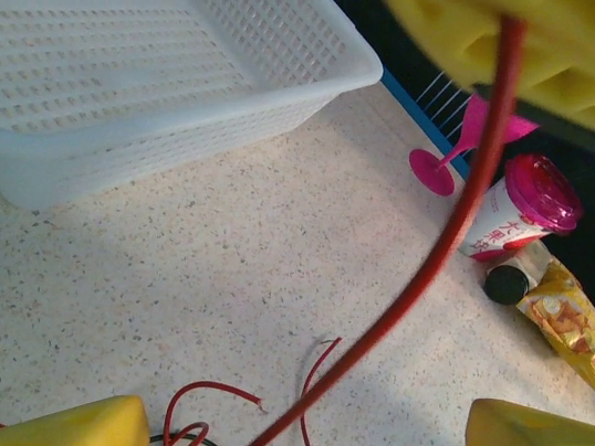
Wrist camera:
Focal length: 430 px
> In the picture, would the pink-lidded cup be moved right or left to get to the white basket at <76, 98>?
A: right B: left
B: left
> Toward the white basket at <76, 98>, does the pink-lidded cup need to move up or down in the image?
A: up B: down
A: up
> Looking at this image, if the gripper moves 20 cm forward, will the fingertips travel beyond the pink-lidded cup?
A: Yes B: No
B: No
